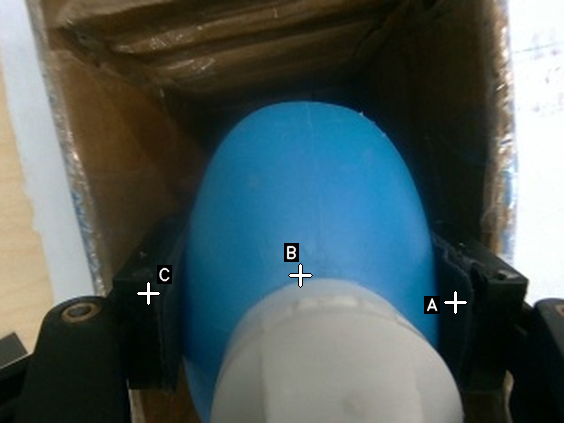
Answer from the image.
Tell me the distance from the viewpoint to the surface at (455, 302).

3.1 inches

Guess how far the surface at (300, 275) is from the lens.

2.8 inches

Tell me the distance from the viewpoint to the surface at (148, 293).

2.7 inches

